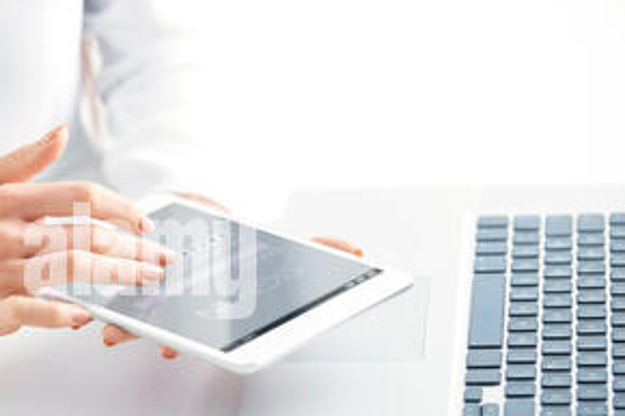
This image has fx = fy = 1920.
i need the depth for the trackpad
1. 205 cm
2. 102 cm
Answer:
2
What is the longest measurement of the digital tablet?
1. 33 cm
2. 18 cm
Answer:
2
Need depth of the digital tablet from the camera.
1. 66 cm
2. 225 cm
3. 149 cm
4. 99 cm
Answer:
4
